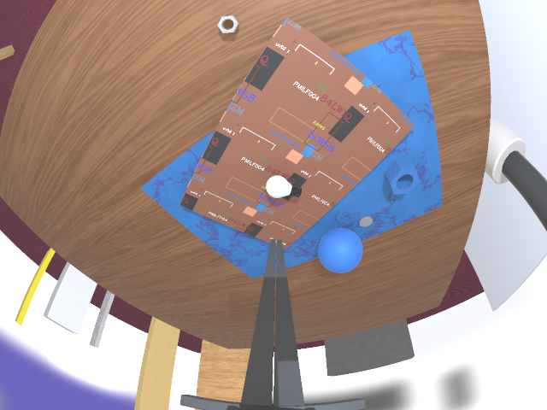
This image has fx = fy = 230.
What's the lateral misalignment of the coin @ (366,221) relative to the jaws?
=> Right: 135 millimeters
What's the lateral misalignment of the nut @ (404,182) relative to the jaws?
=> Right: 167 millimeters
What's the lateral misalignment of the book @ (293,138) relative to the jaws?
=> Right: 16 millimeters
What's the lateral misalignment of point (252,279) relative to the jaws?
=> Left: 47 millimeters
